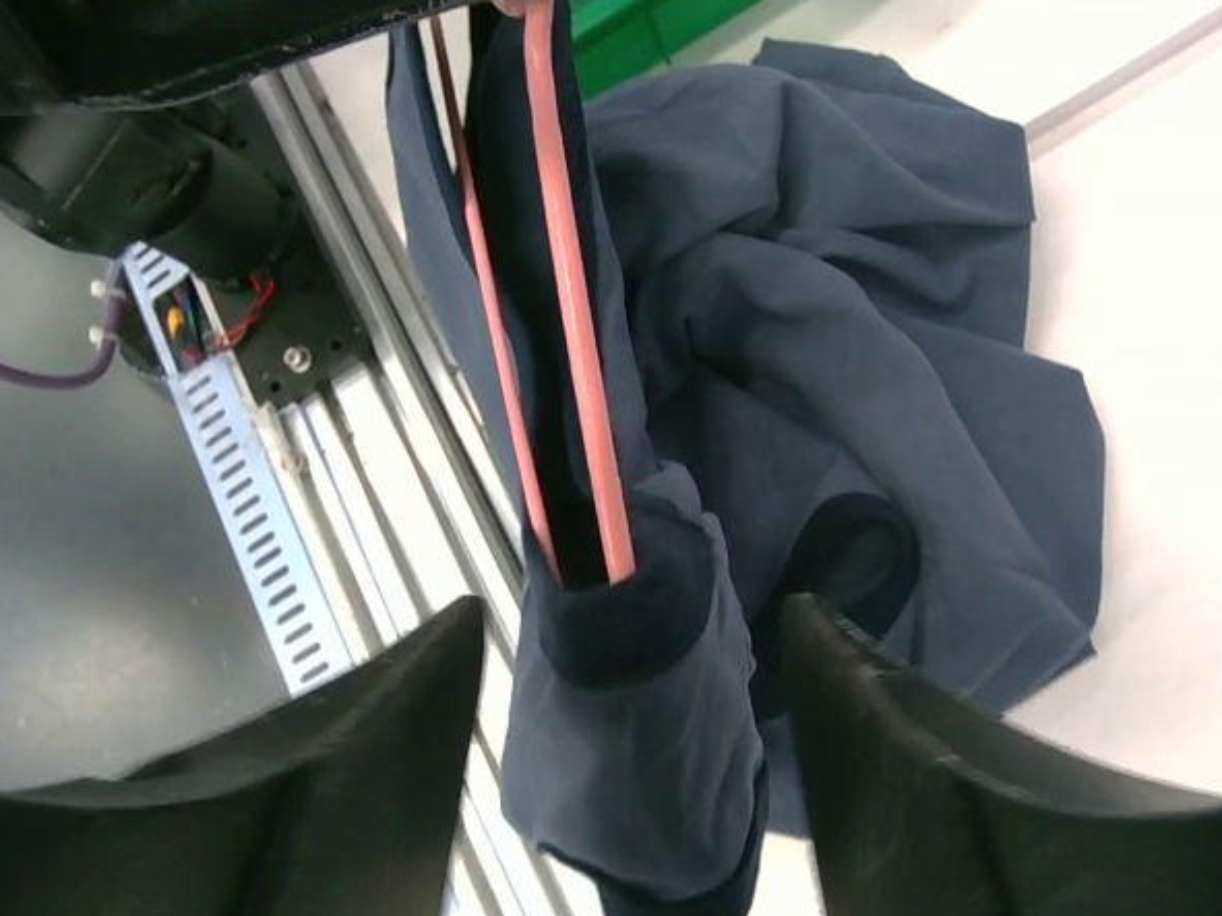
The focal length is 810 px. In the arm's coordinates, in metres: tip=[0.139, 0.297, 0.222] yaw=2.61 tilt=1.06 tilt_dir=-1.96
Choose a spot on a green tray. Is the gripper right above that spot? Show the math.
Green tray: pixel (627, 40)
Spot straight below the gripper: (633, 613)
Offset right in the picture ≈ -0.051 m
Offset up in the picture ≈ 0.265 m
Picture right, in the arm's axes = (cos(yaw), sin(yaw)) = (cos(2.61), sin(2.61)) = (-0.862, 0.507)
Picture up, in the arm's axes = (-sin(yaw), cos(yaw)) = (-0.507, -0.862)
Move = offset right * picture right + offset up * picture up = -0.051 * (-0.862, 0.507) + 0.265 * (-0.507, -0.862) = (-0.090, -0.254) m
New position = tip + move = (0.139, 0.297) + (-0.090, -0.254) = (0.049, 0.043) m
Length of the move = sqrt((-0.090)^2 + (-0.254)^2) = 0.269 m
Lined up (within 0.02 m)? 0.269 >= 0.02, so no
